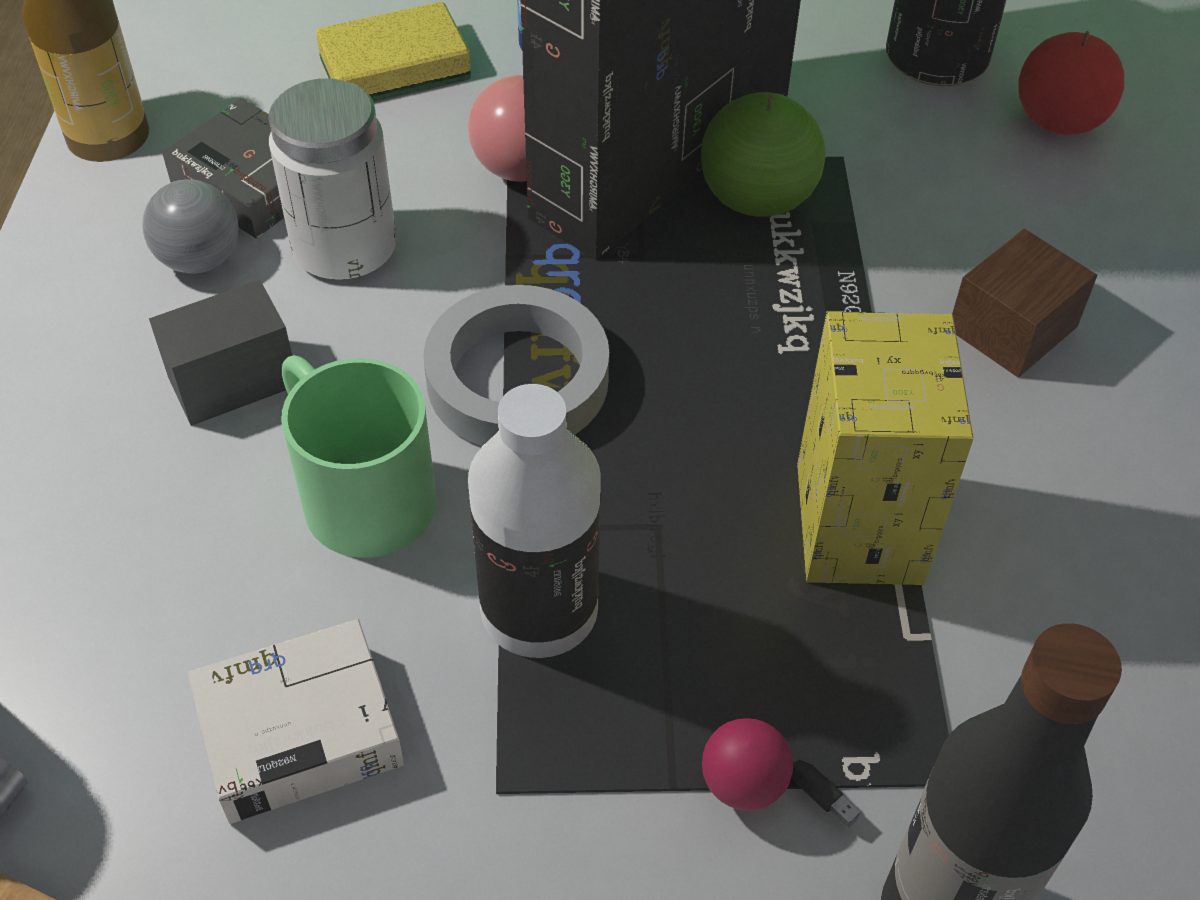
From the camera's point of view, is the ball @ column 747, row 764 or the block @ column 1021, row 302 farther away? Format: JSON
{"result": "block"}
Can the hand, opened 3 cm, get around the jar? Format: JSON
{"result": false}
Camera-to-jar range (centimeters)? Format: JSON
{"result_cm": 86.6}
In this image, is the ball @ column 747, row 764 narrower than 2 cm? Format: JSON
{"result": false}
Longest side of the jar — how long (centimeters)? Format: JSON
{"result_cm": 12.0}
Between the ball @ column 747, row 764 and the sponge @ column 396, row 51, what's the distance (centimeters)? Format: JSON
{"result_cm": 57.6}
